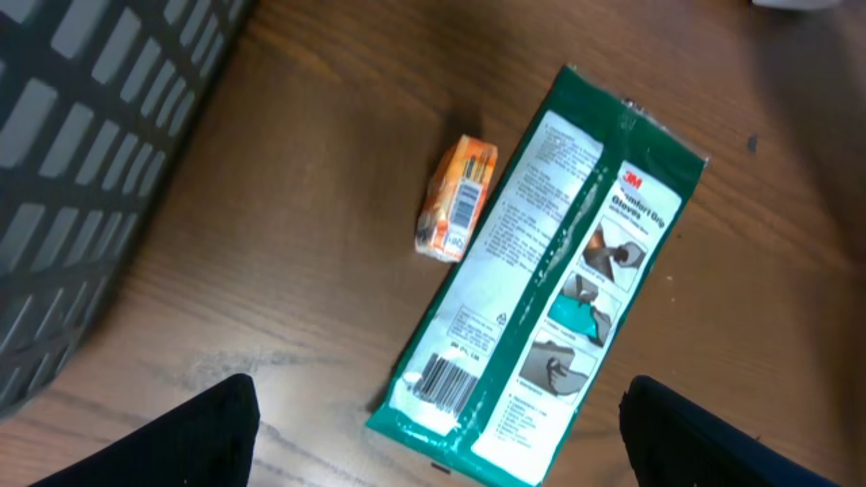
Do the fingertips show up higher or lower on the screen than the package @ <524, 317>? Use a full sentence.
In the image, the fingertips appear lower than the package @ <524, 317>.
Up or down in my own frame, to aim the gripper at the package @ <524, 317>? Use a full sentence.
In the gripper's own frame, pointing straight at the package @ <524, 317> requires the gripper to move down.
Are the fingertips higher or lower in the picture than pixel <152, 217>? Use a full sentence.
In the picture, the fingertips appear lower than pixel <152, 217>.
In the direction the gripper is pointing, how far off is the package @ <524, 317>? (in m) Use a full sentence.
Counting only the direction the gripper points, the package @ <524, 317> is ahead of the jaw tips by 0.188 meters.
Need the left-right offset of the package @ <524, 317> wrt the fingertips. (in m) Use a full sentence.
Relative to the jaws, the side-to-side position of the package @ <524, 317> is 0.064 meters to the right.
